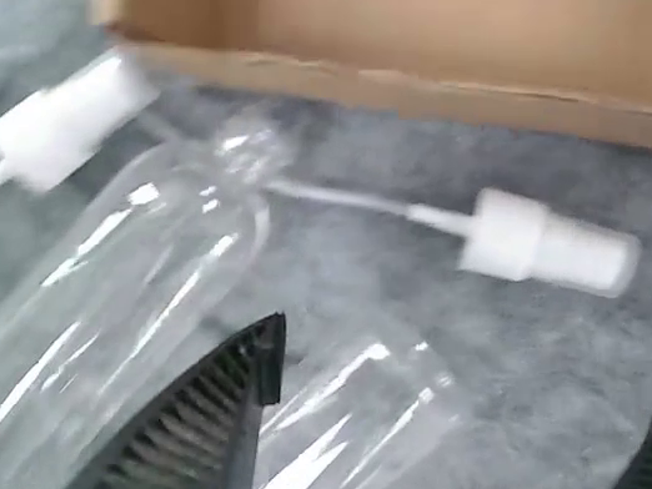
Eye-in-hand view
the point at (471,378) z-depth	0.17 m
the point at (101,398) z-depth	0.19 m
the point at (101,429) z-depth	0.19 m
the point at (459,157) z-depth	0.17 m
the point at (154,183) z-depth	0.18 m
the point at (280,460) z-depth	0.18 m
the point at (568,182) z-depth	0.16 m
